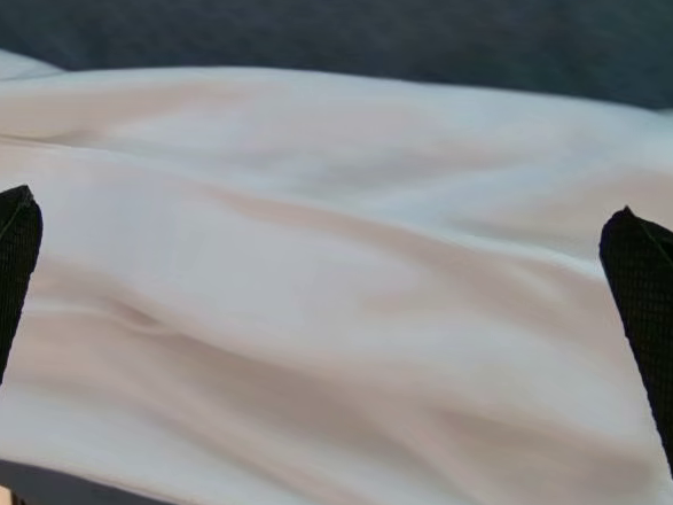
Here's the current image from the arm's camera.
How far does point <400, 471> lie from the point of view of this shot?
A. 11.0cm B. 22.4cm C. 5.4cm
B. 22.4cm
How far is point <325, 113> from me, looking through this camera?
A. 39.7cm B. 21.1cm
B. 21.1cm
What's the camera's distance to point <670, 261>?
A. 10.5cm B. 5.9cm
A. 10.5cm
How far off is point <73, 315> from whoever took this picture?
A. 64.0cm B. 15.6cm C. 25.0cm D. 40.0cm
C. 25.0cm
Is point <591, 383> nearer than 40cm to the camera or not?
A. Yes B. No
A. Yes
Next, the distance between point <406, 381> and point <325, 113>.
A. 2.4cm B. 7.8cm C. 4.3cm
B. 7.8cm
